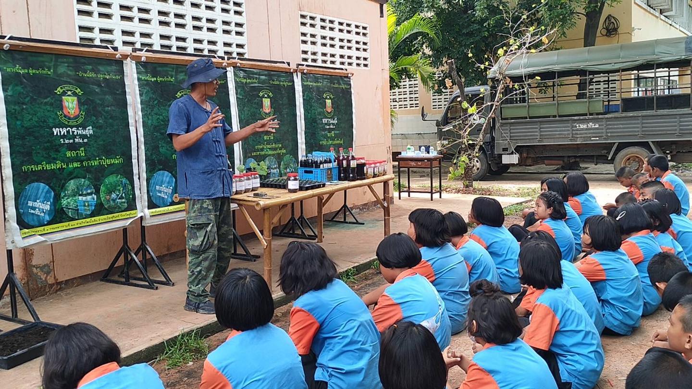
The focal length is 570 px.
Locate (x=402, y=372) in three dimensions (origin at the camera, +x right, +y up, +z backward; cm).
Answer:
(19, -61, -194)

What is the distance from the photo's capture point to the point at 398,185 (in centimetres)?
1097

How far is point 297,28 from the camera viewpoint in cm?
741

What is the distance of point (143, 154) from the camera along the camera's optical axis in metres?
4.96

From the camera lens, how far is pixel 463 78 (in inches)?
627

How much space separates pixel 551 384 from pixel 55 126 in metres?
3.81

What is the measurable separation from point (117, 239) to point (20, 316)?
3.99 ft

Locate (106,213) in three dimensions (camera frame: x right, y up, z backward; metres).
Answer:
(-1.95, -0.16, -4.65)

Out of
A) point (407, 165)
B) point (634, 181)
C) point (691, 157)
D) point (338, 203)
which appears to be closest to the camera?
point (634, 181)

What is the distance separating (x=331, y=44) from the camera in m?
8.06

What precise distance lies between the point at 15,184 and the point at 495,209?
3.56 m

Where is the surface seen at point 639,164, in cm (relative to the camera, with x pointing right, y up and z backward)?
(605, 62, -1172)

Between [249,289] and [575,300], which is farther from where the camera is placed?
[575,300]

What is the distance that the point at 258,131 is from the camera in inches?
174

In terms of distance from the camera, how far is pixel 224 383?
2166 mm

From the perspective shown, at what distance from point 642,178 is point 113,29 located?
5843 millimetres

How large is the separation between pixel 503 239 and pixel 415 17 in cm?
968

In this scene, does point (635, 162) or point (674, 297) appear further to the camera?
point (635, 162)

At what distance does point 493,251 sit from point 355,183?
1584mm

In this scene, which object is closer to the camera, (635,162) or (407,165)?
(407,165)

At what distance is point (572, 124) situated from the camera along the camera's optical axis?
1238 centimetres

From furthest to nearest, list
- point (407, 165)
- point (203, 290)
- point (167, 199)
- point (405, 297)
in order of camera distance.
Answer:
point (407, 165) → point (167, 199) → point (203, 290) → point (405, 297)

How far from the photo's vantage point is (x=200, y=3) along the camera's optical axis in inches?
240
